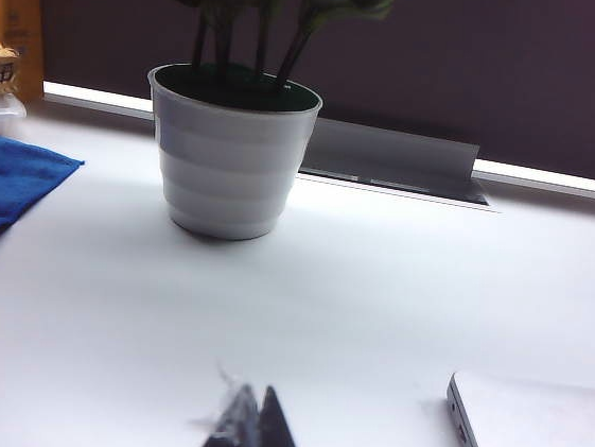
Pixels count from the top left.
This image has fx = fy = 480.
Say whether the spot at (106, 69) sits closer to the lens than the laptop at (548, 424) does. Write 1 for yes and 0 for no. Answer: 0
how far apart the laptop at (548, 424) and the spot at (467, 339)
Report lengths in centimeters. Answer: ~9.6 centimeters
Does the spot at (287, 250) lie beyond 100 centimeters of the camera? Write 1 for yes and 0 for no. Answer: 0
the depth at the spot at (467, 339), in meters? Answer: ~0.384 meters
